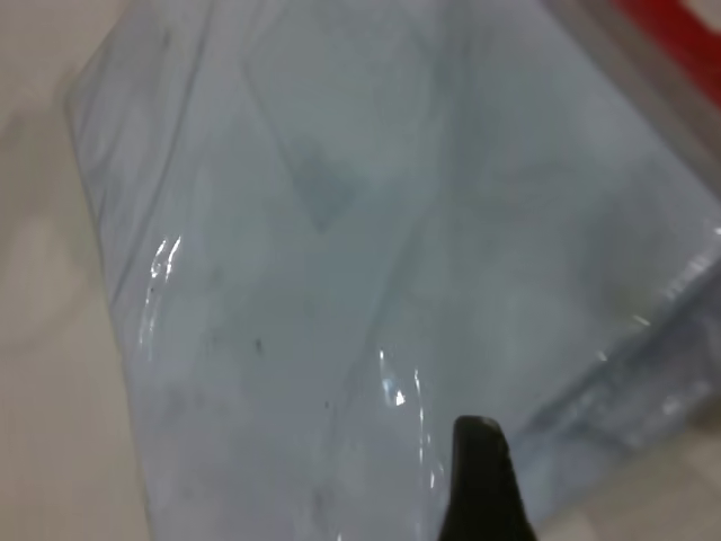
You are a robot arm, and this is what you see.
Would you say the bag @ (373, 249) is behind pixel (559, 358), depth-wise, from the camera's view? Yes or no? Yes
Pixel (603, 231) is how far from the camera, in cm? Roughly 16.4 centimetres
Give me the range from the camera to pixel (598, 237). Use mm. Roughly 164 millimetres
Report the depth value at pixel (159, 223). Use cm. Roughly 29.1 centimetres
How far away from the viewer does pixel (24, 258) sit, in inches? Roughly 14.7 inches
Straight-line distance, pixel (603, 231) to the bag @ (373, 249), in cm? Roughly 7.0 centimetres
